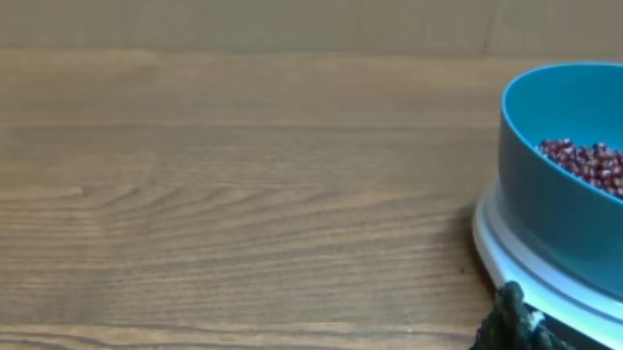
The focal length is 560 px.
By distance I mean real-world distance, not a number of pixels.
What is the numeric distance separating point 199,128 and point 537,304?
278 mm

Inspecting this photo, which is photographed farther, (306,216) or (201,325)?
(306,216)

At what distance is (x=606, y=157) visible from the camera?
1.241 feet

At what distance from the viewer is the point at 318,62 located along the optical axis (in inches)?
23.56

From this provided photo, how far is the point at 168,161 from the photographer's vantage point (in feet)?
1.385

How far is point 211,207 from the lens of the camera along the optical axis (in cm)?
38.3

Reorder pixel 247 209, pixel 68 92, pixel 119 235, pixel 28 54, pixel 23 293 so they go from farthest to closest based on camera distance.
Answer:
pixel 28 54
pixel 68 92
pixel 247 209
pixel 119 235
pixel 23 293

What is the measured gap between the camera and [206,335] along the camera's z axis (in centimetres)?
29.8

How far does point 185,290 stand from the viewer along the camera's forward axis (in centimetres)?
32.0

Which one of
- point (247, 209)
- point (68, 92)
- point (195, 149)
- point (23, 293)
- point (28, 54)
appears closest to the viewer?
point (23, 293)

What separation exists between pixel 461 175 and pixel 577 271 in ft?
0.532

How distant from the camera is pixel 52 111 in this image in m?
0.465

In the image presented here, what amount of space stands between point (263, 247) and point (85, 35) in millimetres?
363

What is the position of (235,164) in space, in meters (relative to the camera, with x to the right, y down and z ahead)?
(-0.059, -0.008, 0.428)

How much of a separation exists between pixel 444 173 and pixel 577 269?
16.4cm

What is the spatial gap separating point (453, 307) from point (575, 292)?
0.208 feet

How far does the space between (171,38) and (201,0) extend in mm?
54

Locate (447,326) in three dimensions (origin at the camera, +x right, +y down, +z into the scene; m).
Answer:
(0.071, 0.081, 0.324)

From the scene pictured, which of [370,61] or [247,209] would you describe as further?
[370,61]

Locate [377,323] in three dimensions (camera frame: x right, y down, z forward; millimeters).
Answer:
(33, 79, 320)

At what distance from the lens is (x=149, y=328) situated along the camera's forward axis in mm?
295

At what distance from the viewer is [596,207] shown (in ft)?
0.875

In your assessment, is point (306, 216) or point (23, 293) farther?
point (306, 216)
